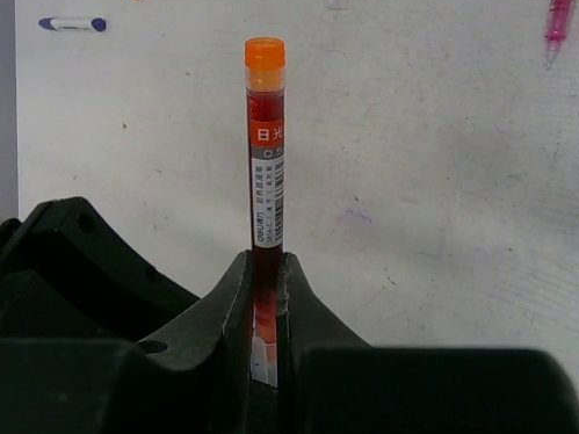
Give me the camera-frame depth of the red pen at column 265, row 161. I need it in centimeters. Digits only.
12.3

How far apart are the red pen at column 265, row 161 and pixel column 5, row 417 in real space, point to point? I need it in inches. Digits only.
3.8

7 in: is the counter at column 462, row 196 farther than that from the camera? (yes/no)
yes

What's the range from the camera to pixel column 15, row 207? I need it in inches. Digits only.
26.4

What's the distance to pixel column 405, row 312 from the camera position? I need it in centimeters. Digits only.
28.5

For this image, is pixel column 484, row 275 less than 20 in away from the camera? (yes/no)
yes

